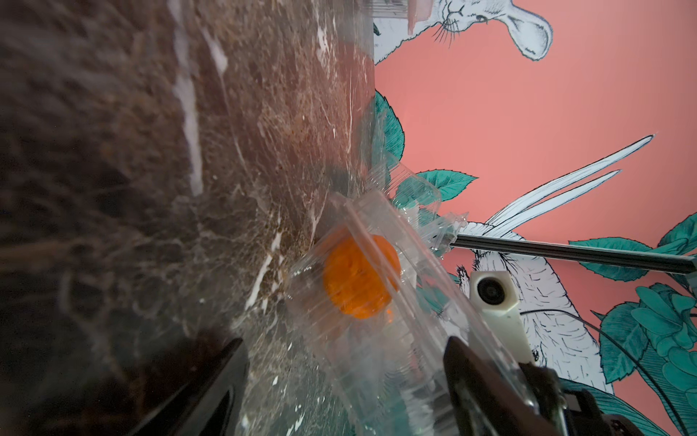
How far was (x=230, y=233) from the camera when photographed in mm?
93

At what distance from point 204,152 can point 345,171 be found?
0.204m

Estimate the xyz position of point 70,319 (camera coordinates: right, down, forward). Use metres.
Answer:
(-0.054, 0.020, 0.049)

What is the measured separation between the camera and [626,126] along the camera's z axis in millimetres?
480

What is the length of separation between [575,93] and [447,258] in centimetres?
55.9

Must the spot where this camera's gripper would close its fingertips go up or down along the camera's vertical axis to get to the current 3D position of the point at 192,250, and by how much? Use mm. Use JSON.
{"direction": "up", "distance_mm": 39}

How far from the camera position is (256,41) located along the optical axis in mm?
98

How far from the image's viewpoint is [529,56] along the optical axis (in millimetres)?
409

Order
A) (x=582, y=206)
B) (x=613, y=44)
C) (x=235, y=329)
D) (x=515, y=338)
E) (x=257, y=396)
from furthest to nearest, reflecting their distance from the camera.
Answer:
(x=582, y=206) > (x=613, y=44) > (x=515, y=338) > (x=257, y=396) > (x=235, y=329)

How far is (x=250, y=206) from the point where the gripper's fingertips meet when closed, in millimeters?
66

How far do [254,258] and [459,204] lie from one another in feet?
2.498

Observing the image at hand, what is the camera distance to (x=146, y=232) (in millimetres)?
62

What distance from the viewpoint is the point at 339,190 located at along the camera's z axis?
0.254 m

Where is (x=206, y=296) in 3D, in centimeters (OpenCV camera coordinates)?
(-4.7, 2.7, 8.4)

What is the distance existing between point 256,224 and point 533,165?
703 millimetres

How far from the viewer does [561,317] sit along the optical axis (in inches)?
29.19

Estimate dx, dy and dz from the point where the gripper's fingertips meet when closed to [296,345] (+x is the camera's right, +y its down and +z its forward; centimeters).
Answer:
(-3.2, 3.7, 7.5)

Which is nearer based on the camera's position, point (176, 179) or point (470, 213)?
point (176, 179)

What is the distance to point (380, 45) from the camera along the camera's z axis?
433 mm

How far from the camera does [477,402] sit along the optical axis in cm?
7.4

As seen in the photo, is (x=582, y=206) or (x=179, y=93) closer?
(x=179, y=93)

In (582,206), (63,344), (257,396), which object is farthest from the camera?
(582,206)

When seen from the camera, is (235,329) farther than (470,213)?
No

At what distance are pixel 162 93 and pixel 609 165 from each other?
82.4 cm

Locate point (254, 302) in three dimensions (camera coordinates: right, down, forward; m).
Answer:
(-0.041, 0.040, 0.114)

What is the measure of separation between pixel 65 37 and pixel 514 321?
0.253 metres

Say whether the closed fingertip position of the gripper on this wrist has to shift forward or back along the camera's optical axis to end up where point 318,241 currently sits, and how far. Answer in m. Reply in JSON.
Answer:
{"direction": "forward", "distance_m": 0.101}
